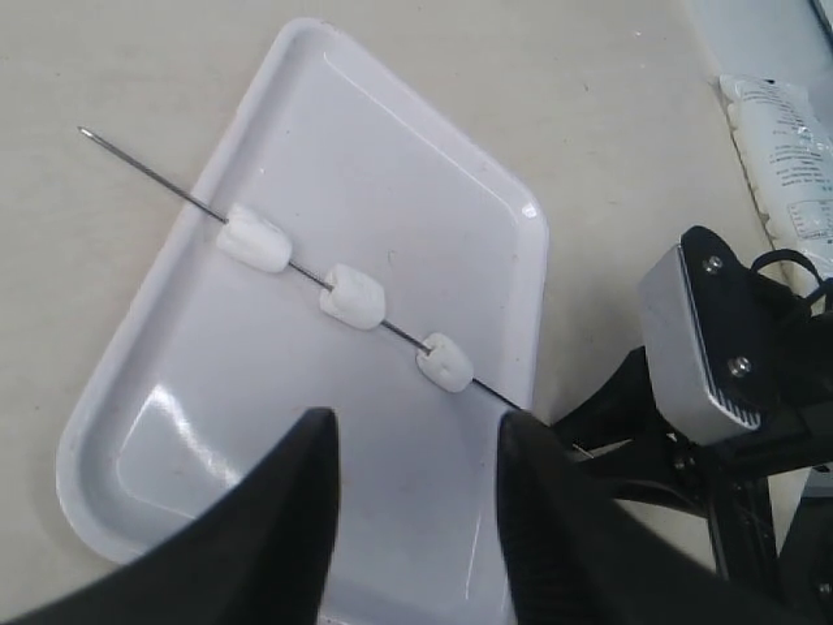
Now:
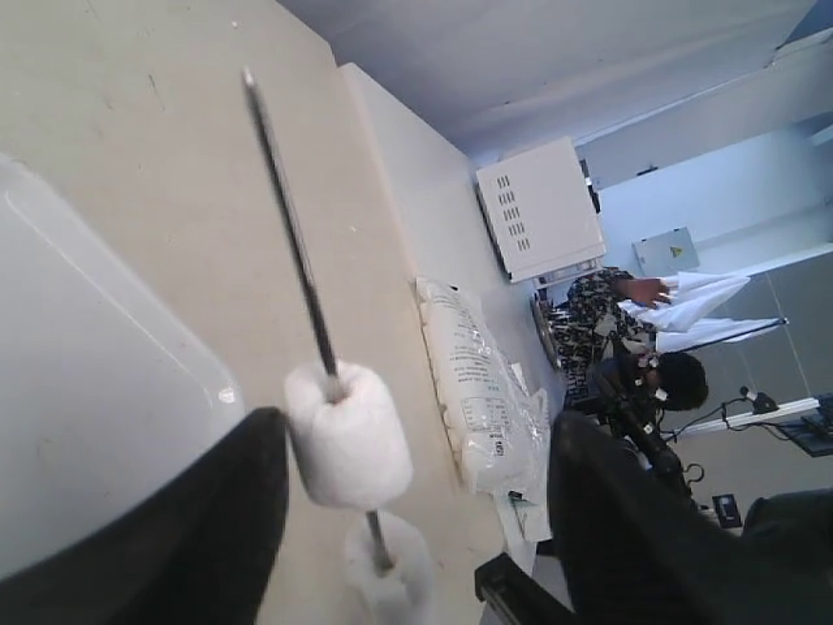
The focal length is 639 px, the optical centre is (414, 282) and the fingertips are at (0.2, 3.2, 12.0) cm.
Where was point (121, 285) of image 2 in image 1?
[426, 121]
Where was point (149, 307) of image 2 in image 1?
[451, 138]
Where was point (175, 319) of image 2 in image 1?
[474, 146]
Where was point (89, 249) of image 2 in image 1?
[395, 92]
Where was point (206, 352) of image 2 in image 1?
[505, 173]
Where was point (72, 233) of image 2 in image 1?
[379, 80]
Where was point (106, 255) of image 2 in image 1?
[409, 96]
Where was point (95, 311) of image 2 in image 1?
[409, 147]
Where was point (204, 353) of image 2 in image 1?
[504, 175]
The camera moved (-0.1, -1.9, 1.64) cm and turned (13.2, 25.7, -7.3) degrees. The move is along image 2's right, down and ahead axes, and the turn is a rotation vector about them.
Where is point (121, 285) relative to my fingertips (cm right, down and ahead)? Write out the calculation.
In image 1: (426, 121)
Lens distortion: small
Without the rotation = (426, 121) rotated by (-13.2, -25.7, 7.3) degrees = (138, 250)
Parallax in y = 250 − 285 = -35 px
Pixels from centre = 250 − 282 = -32 px
Depth = (focal length × move down − pixels from centre × move ahead) / parallax = (639 × (-1.9) − (-32) × 1.64) / (-35) = (-1214.1 − (-52.48)) / (-35) = -1161.62 / (-35) = 33.2 cm
Right of the camera ≈ -15.0 cm
Down from the camera ≈ 0.2 cm
From the fingertips = (right, down, depth) − fingertips = (-15.0, 0.2, 33.2) − (0.2, 3.2, 12.0) = (-15.2, -3.0, 21.2) cm
Is that point where the fingertips would close? no
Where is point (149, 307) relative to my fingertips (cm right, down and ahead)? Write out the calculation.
In image 1: (451, 138)
Lens distortion: small
Without the rotation = (451, 138) rotated by (-13.2, -25.7, 7.3) degrees = (163, 272)
Parallax in y = 272 − 307 = -35 px
Pixels from centre = 272 − 282 = -10 px
Depth = (focal length × move down − pixels from centre × move ahead) / parallax = (639 × (-1.9) − (-10) × 1.64) / (-35) = (-1214.1 − (-16.4)) / (-35) = -1197.7 / (-35) = 34.2 cm
Right of the camera = (x − centre x) × depth / focal length = (149 − 414) × 34.2 / 639 = -14.2 cm
Down from the camera = (y − centre y) × depth / focal length = (307 − 282) × 34.2 / 639 = 1.3 cm
From the fingertips = (right, down, depth) − fingertips = (-14.2, 1.3, 34.2) − (0.2, 3.2, 12.0) = (-14.4, -1.9, 22.2) cm
Is that point where the fingertips would close? no
